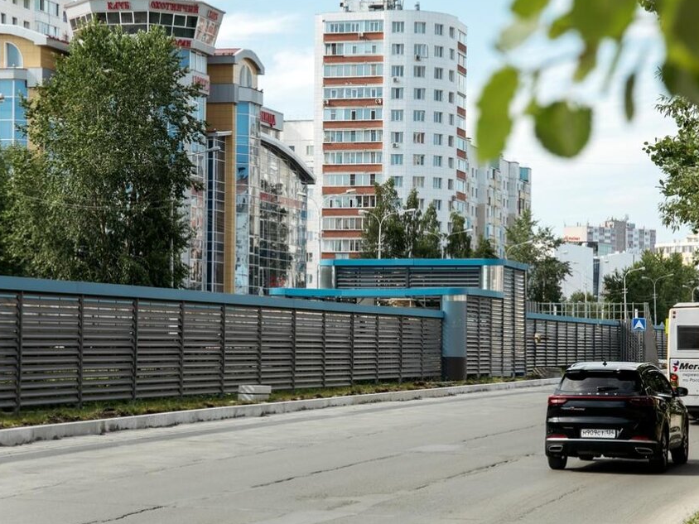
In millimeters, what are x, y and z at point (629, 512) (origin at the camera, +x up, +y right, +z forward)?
(-2670, 2983, 12921)

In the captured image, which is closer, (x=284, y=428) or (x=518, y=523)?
(x=518, y=523)

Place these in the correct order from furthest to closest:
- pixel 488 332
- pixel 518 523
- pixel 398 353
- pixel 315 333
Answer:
pixel 488 332 → pixel 398 353 → pixel 315 333 → pixel 518 523

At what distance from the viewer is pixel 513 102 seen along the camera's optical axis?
1.78m

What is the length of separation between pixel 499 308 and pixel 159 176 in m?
18.1

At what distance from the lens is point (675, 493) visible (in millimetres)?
14680

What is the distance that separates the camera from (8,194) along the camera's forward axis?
5872 cm

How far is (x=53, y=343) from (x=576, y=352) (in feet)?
164

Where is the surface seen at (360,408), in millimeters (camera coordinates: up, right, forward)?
(-3766, 289, 31347)

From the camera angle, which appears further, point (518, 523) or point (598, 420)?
point (598, 420)

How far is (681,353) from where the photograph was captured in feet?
96.6

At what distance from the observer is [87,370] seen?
83.2 feet

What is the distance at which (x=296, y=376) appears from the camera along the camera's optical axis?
3550 centimetres

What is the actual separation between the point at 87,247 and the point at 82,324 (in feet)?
115

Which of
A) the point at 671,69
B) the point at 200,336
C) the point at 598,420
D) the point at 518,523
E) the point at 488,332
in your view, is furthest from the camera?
the point at 488,332

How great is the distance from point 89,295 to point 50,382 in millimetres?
2343

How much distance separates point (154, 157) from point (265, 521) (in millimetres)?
49147

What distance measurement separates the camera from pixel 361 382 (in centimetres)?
4043

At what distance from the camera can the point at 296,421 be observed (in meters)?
26.0

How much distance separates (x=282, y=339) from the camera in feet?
114

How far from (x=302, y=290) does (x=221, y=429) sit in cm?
2978

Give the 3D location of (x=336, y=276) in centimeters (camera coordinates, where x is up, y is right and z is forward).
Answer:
(-66, -60, 5742)

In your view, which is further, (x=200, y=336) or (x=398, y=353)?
(x=398, y=353)
